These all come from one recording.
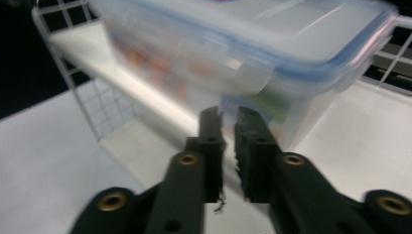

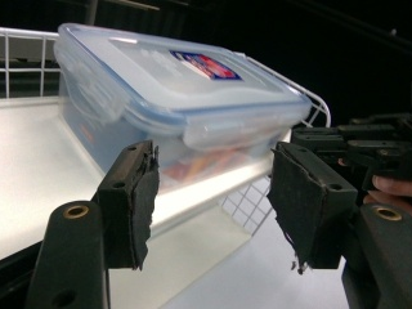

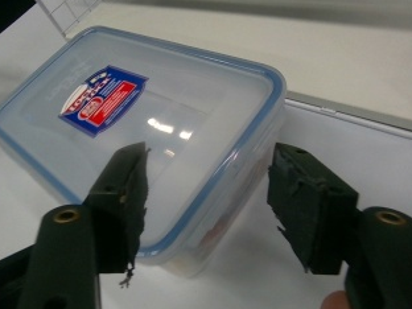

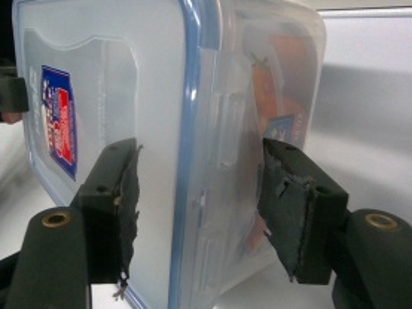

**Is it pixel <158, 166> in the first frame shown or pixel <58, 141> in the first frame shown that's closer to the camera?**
Pixel <158, 166> in the first frame shown, it seems.

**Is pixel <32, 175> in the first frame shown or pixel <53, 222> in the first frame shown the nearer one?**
Pixel <53, 222> in the first frame shown.

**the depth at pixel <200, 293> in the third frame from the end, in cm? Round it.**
That's 36 cm.

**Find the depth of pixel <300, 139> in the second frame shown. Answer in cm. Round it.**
Its depth is about 24 cm.

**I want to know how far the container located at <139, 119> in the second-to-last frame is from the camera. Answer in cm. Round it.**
Estimated at 17 cm.

